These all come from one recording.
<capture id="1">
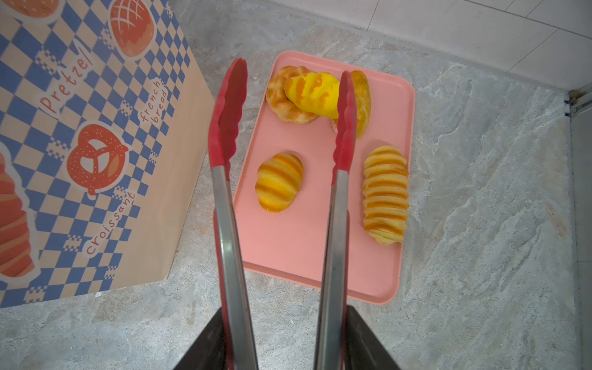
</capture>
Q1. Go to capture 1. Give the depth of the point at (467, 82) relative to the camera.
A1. 411mm.

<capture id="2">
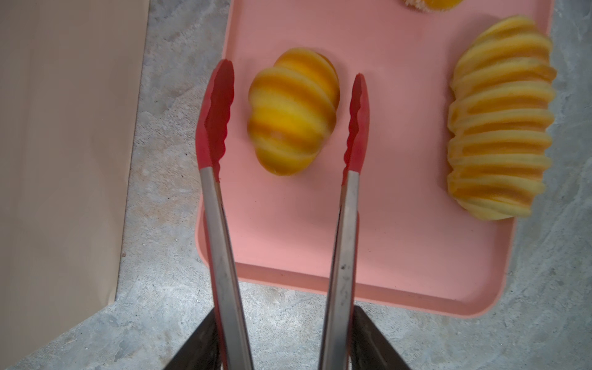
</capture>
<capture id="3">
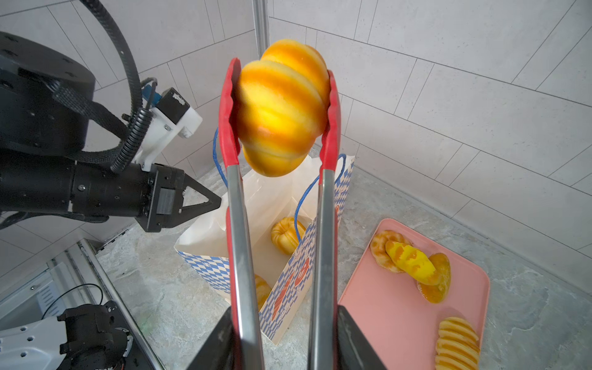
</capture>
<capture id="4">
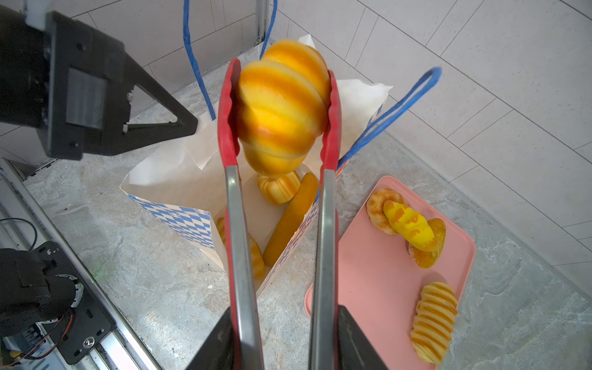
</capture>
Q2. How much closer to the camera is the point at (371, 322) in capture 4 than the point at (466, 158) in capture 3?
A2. 98mm.

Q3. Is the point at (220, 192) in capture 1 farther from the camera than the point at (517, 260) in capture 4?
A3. Nope.

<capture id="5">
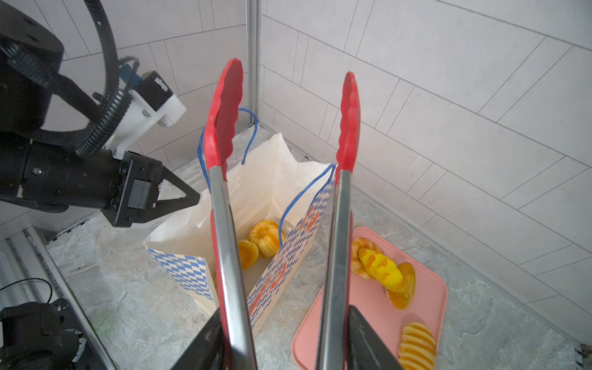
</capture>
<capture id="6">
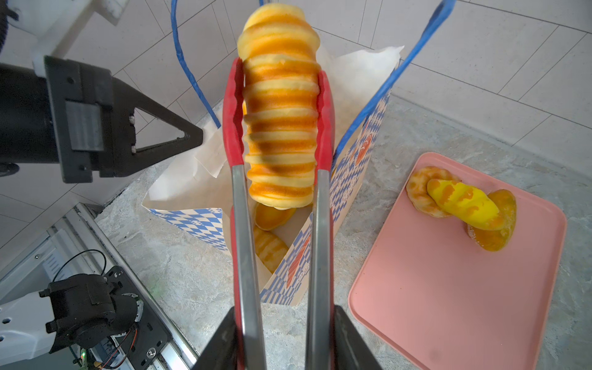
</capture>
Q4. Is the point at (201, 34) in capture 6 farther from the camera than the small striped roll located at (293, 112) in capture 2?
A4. Yep.

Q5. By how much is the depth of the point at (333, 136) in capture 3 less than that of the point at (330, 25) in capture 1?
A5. 329mm.

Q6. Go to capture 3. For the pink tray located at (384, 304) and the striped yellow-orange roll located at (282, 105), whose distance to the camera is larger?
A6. The pink tray.

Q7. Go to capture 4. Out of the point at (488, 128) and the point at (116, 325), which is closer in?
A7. The point at (116, 325).

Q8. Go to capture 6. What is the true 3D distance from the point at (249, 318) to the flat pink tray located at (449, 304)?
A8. 431mm.

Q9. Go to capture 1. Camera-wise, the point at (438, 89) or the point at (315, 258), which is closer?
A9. The point at (315, 258).

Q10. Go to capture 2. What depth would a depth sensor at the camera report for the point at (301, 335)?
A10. 188mm.

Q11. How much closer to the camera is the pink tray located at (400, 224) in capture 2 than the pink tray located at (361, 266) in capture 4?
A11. 262mm.

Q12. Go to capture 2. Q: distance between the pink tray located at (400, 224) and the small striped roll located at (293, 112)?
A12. 133mm.

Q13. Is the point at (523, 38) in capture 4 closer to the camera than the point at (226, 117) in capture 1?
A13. Nope.

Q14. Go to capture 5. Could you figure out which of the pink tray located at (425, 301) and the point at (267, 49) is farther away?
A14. The point at (267, 49).

